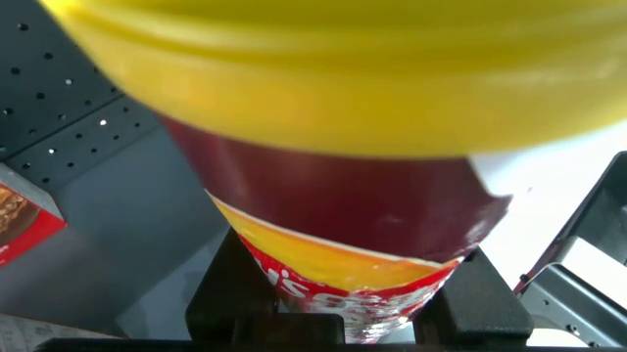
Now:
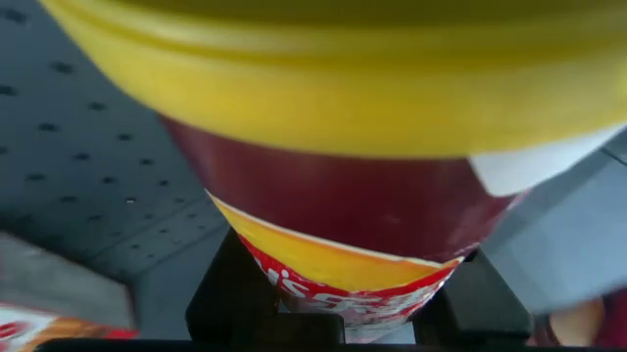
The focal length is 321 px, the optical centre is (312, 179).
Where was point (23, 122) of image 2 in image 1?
out of view
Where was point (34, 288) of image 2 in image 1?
out of view
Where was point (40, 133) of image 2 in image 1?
out of view
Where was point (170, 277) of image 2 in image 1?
[92, 181]
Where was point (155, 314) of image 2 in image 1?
[82, 209]
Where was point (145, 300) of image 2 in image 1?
[71, 201]
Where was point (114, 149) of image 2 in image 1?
[14, 38]
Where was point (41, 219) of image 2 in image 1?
out of view
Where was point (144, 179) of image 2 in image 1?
[49, 74]
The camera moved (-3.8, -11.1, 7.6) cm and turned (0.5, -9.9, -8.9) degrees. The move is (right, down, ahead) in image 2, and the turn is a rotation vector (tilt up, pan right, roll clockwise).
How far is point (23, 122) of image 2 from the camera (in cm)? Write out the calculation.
Same point in image 1: out of view, so can't triangulate
Depth by eye ≈ 15.0 cm
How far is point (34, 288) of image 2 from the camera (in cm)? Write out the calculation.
Same point in image 1: out of view, so can't triangulate
Depth by eye ≈ 17.4 cm
